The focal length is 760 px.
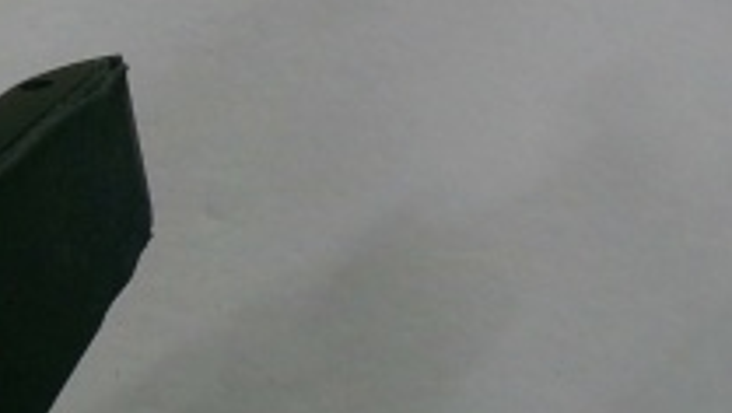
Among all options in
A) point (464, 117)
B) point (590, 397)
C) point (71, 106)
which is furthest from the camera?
point (464, 117)

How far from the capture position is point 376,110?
0.503 ft

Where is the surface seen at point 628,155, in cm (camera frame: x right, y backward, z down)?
(5.2, -14.7, -1.0)

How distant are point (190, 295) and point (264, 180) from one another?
2.6 centimetres

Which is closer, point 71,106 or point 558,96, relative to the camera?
point 71,106

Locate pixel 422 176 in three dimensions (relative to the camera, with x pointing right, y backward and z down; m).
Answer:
(0.011, -0.147, -0.006)

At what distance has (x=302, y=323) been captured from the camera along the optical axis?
138 millimetres

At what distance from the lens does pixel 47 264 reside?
0.258ft

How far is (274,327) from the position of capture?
13.8 cm

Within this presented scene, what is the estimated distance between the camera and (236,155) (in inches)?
5.93

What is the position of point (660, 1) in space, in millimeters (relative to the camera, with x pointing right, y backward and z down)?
(65, -161, -45)

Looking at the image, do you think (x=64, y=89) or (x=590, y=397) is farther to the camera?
(x=590, y=397)

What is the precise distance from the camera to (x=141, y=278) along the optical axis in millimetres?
142

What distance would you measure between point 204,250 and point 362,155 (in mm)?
35

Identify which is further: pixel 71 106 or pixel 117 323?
pixel 117 323

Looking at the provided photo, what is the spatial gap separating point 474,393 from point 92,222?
2.87 inches

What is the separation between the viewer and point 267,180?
149mm

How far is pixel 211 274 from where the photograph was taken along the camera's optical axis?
14.2cm

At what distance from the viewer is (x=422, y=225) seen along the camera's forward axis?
0.471ft

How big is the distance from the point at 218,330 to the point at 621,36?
0.101 meters

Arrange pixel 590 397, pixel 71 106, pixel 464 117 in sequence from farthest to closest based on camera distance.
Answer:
pixel 464 117 → pixel 590 397 → pixel 71 106

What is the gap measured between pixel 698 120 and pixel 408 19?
0.064 meters

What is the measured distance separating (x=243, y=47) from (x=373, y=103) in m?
0.030
